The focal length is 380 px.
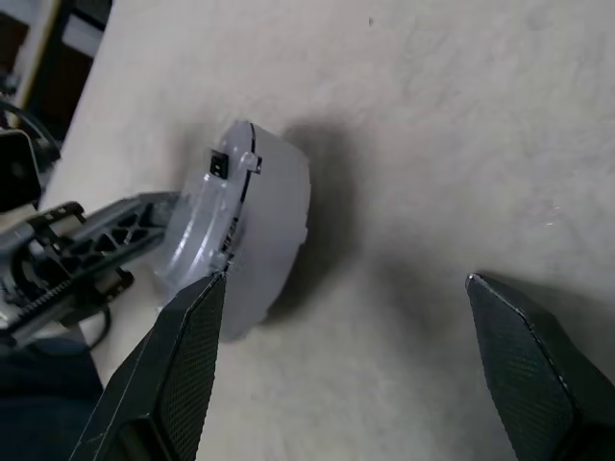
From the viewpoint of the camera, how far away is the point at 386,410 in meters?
0.111

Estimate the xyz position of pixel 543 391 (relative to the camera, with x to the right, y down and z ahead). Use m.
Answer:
(0.043, 0.029, 0.067)

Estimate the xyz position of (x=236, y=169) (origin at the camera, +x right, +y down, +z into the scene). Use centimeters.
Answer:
(-2.2, -2.0, 12.8)

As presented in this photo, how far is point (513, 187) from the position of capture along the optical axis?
0.100 m

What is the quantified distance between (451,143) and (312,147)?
0.064 meters

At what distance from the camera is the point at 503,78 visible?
0.355ft

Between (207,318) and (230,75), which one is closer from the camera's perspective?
(207,318)

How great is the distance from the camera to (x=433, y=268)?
110mm

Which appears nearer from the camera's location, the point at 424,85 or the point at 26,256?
the point at 424,85

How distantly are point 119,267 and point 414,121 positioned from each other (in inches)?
6.11

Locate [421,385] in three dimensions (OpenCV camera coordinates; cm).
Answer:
(3.3, 4.4, 10.5)

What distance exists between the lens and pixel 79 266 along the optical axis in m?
0.174

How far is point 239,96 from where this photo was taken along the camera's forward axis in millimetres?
224

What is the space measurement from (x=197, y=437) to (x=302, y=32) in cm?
18.6

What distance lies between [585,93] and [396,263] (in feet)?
0.217

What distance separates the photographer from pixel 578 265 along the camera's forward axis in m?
0.088

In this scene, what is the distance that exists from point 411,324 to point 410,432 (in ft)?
0.097

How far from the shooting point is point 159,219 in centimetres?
18.2

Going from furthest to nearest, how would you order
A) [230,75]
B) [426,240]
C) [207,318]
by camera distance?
[230,75] > [426,240] > [207,318]

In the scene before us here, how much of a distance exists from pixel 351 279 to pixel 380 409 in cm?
4.2

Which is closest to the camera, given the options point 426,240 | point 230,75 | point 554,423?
point 554,423

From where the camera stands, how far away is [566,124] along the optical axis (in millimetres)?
94

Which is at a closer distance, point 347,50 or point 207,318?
point 207,318
